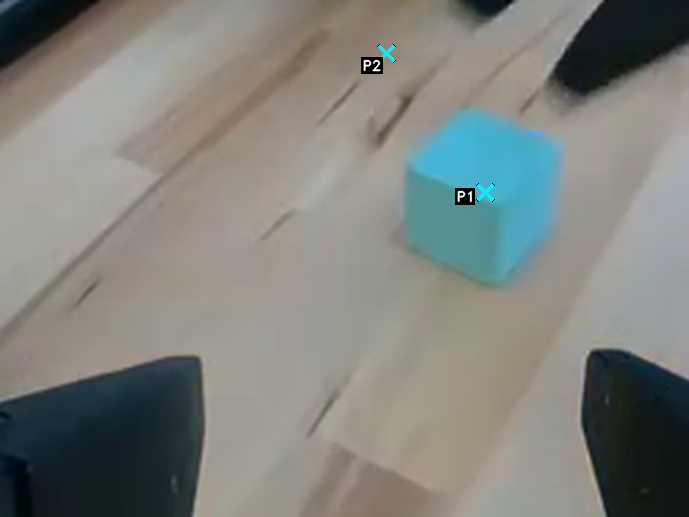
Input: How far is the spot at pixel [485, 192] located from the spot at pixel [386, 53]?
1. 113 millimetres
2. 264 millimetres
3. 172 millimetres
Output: 1
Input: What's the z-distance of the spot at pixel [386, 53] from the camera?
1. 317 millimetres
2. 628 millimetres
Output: 1
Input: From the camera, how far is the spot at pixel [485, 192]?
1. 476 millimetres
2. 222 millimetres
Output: 2
